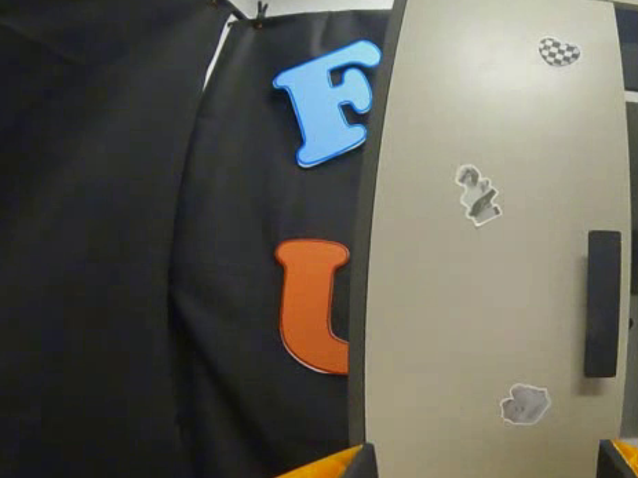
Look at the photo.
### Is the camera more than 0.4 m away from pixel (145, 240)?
yes

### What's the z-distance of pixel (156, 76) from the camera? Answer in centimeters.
roughly 81.3 cm

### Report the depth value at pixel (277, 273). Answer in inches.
roughly 34.4 in

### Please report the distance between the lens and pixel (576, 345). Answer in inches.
roughly 12.3 in

